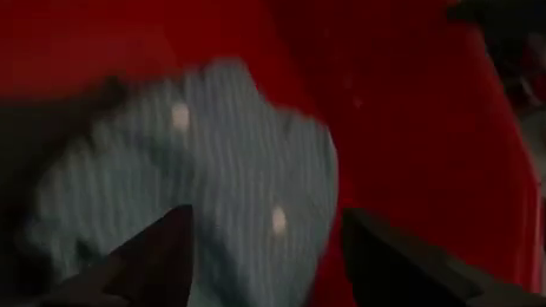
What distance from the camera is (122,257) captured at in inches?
2.78

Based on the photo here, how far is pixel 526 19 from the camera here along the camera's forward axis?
1.051ft

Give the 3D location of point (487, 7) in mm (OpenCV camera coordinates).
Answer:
(178, -121, 332)

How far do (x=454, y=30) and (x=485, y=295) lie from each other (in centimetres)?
35.5

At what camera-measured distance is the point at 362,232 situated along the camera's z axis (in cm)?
9.3

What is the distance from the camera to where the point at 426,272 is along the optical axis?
70mm

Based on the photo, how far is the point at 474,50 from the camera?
1.175 ft

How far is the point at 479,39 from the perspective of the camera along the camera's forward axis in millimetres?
356

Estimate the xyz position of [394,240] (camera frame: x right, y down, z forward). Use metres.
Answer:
(0.026, 0.019, 0.085)

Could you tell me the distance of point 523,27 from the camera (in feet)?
1.071

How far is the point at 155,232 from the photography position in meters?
0.084

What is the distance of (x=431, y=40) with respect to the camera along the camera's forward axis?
0.377m

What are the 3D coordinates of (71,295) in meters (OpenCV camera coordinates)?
(-0.031, 0.022, 0.056)
